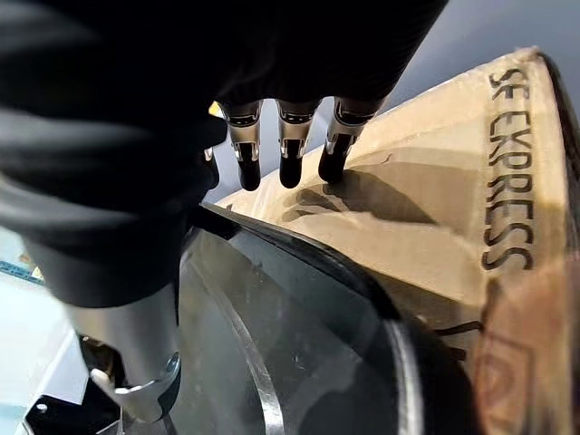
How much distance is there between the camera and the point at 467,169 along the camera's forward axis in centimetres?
11.8

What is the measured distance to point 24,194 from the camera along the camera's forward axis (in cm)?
4.9

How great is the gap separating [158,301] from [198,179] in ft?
0.10

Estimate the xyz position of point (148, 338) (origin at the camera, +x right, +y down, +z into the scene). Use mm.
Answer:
(-34, 28, 76)

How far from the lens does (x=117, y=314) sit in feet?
0.22

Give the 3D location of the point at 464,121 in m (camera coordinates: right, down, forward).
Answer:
(0.073, -0.043, 0.111)

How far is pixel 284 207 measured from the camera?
18.3cm

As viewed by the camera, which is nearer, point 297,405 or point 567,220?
point 567,220

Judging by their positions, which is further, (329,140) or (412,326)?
(329,140)

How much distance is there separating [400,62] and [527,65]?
65 mm

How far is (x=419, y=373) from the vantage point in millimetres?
80

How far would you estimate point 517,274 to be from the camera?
9.2 cm

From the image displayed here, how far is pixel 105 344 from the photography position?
0.235 ft

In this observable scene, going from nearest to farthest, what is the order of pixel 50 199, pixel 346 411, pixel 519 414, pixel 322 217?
pixel 50 199
pixel 519 414
pixel 346 411
pixel 322 217

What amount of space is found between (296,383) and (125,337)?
0.08 m

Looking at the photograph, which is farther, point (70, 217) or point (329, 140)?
point (329, 140)

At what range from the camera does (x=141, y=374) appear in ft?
0.26

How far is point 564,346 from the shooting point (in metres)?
0.07

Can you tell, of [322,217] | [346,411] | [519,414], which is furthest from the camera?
[322,217]

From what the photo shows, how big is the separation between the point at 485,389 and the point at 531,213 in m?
0.06

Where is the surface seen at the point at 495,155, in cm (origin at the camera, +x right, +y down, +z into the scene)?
(7.6, -2.7, 10.0)

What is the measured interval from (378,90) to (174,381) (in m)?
0.11

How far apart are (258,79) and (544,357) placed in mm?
107
